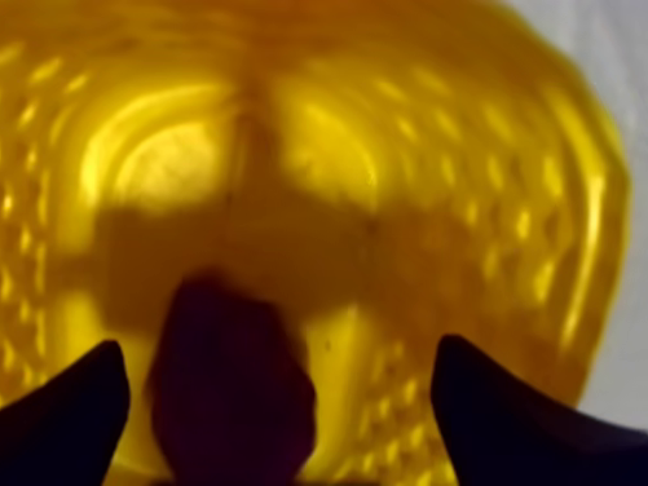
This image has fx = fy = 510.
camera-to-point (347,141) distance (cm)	18
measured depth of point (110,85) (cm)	16
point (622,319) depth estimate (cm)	25
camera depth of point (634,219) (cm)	24
